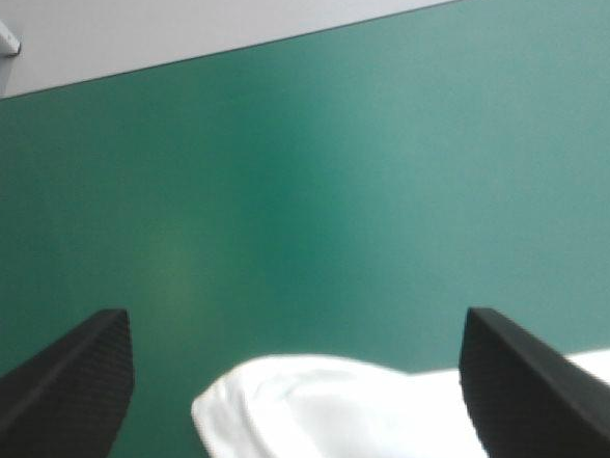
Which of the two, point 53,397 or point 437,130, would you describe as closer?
point 53,397

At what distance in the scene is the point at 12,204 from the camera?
353 mm

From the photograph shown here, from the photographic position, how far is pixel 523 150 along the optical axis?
302 mm

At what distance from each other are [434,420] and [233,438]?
9.6cm

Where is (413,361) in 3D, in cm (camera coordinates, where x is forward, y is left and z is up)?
(25.8, -5.3, -6.5)

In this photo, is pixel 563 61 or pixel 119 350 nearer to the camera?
pixel 119 350

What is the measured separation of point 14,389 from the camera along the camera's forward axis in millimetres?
82

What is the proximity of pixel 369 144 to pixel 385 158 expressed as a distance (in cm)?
1.5

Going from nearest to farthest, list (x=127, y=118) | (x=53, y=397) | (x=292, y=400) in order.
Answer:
1. (x=53, y=397)
2. (x=292, y=400)
3. (x=127, y=118)

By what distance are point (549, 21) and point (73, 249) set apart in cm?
34.8

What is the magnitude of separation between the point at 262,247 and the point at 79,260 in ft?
0.39

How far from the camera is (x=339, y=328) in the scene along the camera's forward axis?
0.27 meters

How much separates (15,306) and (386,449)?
23.1cm

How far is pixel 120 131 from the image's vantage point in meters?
0.37

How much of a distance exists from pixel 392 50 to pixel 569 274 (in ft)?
0.62

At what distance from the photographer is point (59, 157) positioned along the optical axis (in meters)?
0.37

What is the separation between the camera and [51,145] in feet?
1.23

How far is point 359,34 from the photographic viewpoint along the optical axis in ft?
1.22

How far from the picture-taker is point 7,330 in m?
0.31

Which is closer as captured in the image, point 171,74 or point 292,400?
point 292,400

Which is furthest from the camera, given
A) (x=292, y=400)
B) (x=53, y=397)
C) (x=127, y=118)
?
(x=127, y=118)

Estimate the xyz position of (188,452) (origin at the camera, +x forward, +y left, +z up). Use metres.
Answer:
(0.257, 0.057, -0.109)

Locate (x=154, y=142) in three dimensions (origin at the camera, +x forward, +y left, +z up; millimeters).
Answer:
(357, 106, 61)
